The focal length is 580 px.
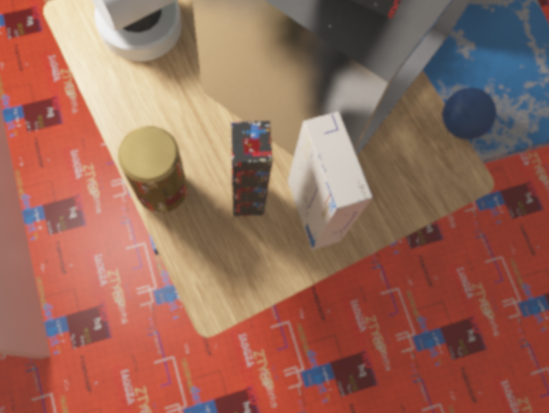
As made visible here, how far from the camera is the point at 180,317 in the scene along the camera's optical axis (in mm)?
1295

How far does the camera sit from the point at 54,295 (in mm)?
1290

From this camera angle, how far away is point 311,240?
70.9 centimetres

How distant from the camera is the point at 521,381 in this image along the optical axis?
1305 millimetres

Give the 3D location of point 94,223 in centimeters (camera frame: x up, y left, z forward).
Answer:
(-4.0, 42.0, 134.4)

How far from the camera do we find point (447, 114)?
74.5 cm

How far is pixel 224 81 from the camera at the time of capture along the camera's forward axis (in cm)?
70.3

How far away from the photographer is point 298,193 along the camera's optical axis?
2.301ft

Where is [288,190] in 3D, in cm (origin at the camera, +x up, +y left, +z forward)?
(2.0, -1.8, 74.5)

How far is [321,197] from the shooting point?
596mm

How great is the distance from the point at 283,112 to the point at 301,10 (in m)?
0.175

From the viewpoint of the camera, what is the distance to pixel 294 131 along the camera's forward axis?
692mm

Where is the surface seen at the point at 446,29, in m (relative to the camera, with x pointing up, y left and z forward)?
(0.242, -0.235, 0.799)
